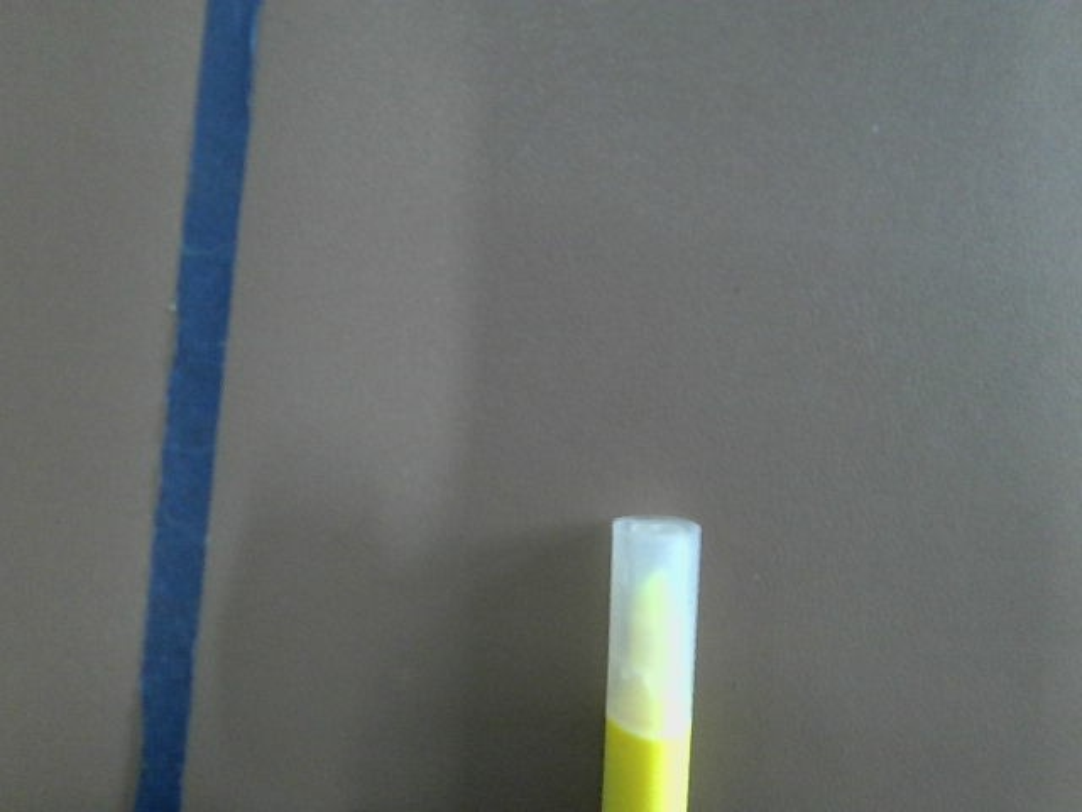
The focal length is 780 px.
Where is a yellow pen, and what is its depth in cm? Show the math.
Location: (655, 548)
Endpoints: (609, 663), (693, 666)
Apparent size = √((693 − 609)² + (666 − 663)²) = 84 px
Physical size ≈ 1.6 cm
Distance = focal length × physical size / apparent size = 780 × 1.6 / 84 = 14.9 cm
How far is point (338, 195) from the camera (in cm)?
14.3
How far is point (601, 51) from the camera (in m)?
0.141
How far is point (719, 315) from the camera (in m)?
0.145
